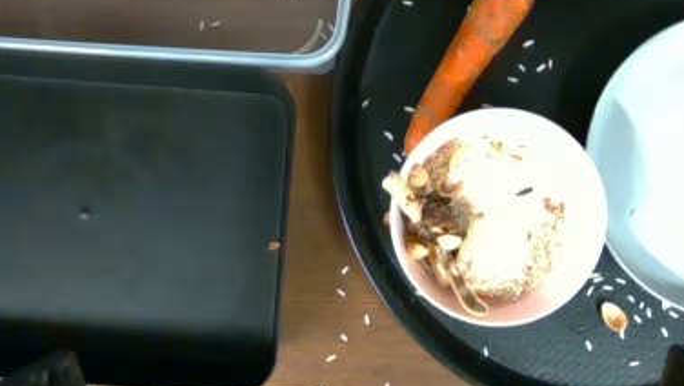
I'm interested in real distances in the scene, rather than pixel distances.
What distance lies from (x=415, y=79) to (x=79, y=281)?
0.824 ft

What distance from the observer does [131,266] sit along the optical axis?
1.275 ft

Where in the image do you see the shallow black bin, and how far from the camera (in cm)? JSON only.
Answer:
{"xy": [68, 223], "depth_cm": 39.1}

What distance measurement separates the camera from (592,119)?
35.7cm

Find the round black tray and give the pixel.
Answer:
[377,188]

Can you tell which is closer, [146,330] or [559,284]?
[559,284]

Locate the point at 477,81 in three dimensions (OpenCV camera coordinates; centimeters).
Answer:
(8.6, -7.1, 36.8)

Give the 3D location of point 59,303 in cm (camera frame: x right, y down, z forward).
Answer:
(-18.1, 7.0, 39.2)

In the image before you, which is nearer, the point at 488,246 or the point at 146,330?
the point at 488,246

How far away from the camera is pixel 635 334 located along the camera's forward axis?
0.367m

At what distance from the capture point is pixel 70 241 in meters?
0.391

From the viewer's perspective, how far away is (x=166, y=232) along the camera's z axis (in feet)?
1.268

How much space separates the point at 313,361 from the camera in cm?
38.4

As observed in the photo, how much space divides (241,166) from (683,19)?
0.975 feet

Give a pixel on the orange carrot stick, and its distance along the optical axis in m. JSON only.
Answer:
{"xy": [472, 42], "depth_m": 0.341}

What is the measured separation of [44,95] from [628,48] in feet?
1.230

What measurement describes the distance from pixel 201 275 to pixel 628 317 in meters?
0.274

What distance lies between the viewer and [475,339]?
0.373 m

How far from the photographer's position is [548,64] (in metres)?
0.364

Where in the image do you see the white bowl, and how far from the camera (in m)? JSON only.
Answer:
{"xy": [495, 213], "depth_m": 0.347}

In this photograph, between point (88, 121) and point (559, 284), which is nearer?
point (559, 284)
